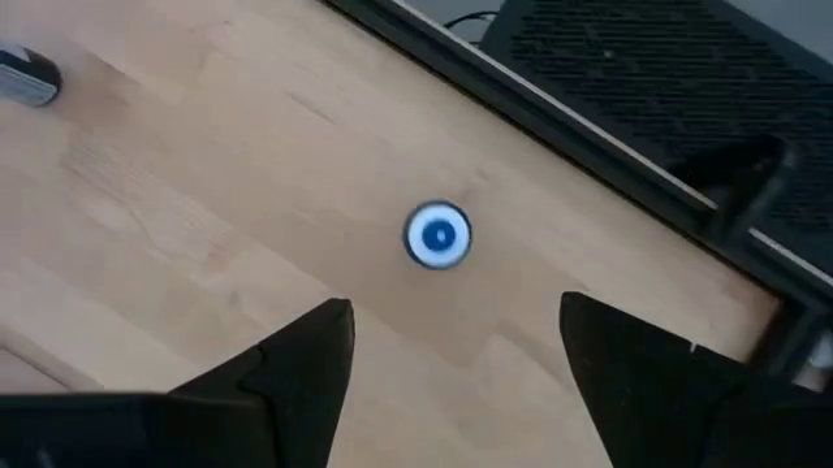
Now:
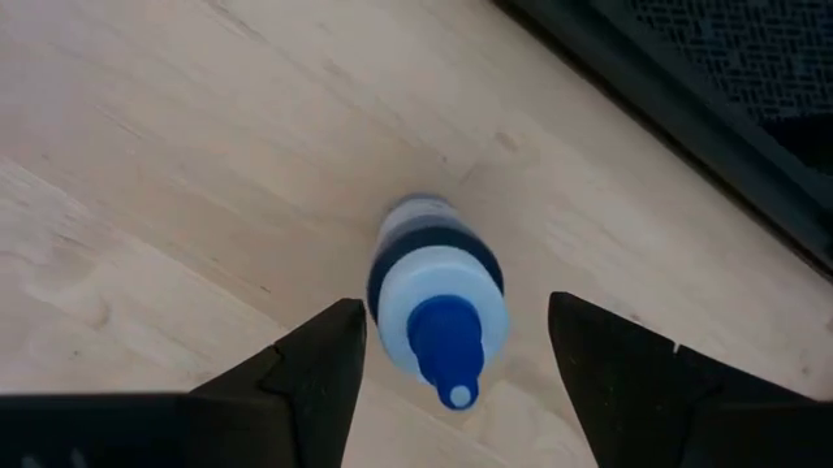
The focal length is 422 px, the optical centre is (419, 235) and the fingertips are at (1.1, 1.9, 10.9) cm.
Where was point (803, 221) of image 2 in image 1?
[681, 214]
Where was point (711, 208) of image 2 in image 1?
[625, 212]
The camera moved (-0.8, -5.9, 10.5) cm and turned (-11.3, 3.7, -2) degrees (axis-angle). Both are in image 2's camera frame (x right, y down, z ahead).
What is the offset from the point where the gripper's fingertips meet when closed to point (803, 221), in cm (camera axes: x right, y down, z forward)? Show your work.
In image 1: (681, 214)
Lens distortion: small
Corrected for the turn = (681, 214) rotated by (11.3, -3.7, 2) degrees = (653, 140)
Parallax in x = 653 - 803 = -150 px
Pixels from centre = 653 - 419 = 234 px
Depth = (focal length * move right - pixels from centre * move ahead) / parallax = (422 * (-0.8) - 234 * 10.5) / (-150) = (-337.6 - 2457) / (-150) = -2794.6 / (-150) = 18.6 cm
Right of the camera: about 17.2 cm
Down from the camera: about -0.6 cm
From the fingertips = (right, down, depth) - fingertips = (17.2, -0.6, 18.6) - (1.1, 1.9, 10.9) = (16.1, -2.5, 7.7) cm
If I closed now, would that point be between the fingertips? no
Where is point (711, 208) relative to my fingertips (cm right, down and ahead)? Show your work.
In image 1: (625, 212)
Lens distortion: small
Corrected for the turn = (625, 212) rotated by (11.3, -3.7, 2) degrees = (600, 135)
Parallax in x = 600 - 711 = -111 px
Pixels from centre = 600 - 419 = 181 px
Depth = (focal length * move right - pixels from centre * move ahead) / parallax = (422 * (-0.8) - 181 * 10.5) / (-111) = (-337.6 - 1900.5) / (-111) = -2238.1 / (-111) = 20.2 cm
Right of the camera = (x - centre x) * depth / focal length = (711 - 419) * 20.2 / 422 = 14.0 cm
Down from the camera = (y - centre y) * depth / focal length = (208 - 235) * 20.2 / 422 = -1.3 cm
From the fingertips = (right, down, depth) - fingertips = (14.0, -1.3, 20.2) - (1.1, 1.9, 10.9) = (12.9, -3.2, 9.3) cm
If I closed now, would that point be between the fingertips? no
